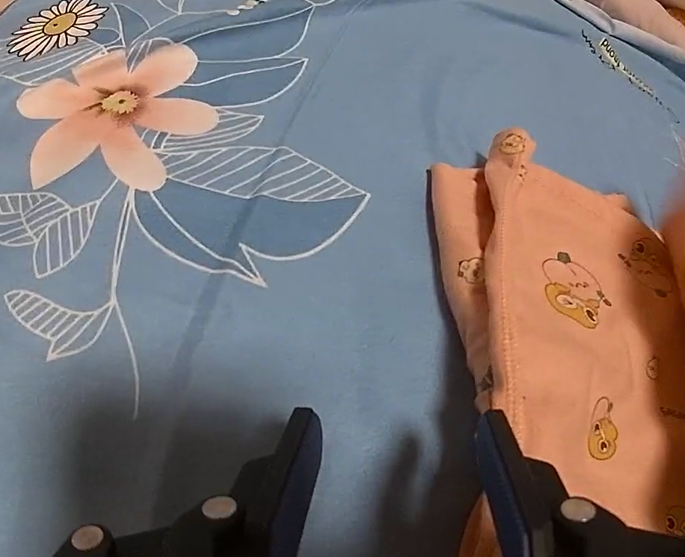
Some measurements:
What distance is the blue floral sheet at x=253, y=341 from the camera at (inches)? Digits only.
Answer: 6
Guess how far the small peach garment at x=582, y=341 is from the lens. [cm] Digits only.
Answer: 17
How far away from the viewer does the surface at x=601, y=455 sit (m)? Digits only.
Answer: 0.15
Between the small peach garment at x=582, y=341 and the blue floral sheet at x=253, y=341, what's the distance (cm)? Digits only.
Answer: 13
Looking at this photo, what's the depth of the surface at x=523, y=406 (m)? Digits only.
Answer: 0.14
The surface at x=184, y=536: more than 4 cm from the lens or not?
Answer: Yes
